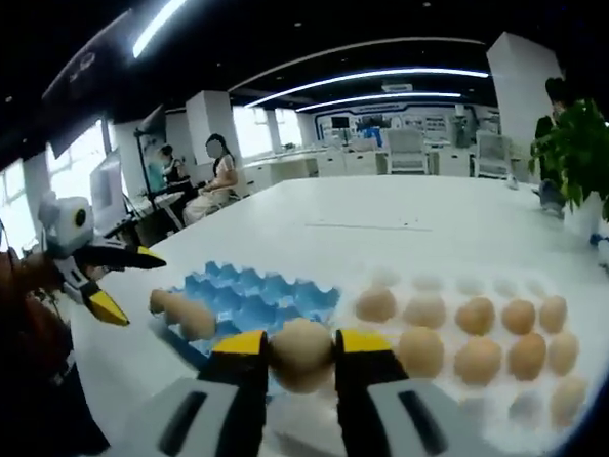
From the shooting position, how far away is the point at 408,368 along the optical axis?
0.12 metres

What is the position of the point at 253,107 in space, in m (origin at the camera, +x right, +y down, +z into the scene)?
(-1.432, -3.462, 5.319)

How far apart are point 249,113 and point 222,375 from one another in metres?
6.35

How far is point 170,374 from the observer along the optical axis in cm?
17.0

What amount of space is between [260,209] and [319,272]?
0.46 meters

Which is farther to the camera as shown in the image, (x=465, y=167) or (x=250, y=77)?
(x=250, y=77)

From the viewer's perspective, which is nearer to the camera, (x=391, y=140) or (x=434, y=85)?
(x=391, y=140)

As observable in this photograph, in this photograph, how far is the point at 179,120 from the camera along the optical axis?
402.8 cm

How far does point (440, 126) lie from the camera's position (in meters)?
5.24

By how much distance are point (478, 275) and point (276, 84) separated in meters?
5.72

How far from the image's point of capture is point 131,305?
0.30 metres

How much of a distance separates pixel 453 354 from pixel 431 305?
0.05 m

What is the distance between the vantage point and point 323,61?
11.330ft

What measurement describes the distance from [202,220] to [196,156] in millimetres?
4240

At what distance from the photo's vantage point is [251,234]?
0.54m

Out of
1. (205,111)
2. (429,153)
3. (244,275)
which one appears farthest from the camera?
(205,111)

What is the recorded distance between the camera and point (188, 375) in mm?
172

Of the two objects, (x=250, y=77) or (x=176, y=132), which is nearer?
(x=250, y=77)

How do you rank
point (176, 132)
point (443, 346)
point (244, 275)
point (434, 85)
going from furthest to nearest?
1. point (434, 85)
2. point (176, 132)
3. point (244, 275)
4. point (443, 346)

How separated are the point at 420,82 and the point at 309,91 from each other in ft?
11.18

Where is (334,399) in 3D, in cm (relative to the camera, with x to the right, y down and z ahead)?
(2.2, 12.2, 11.8)

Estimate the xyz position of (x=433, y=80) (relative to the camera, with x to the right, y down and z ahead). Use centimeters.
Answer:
(367.0, -423.6, 423.2)

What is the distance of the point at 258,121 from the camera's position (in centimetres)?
550.2
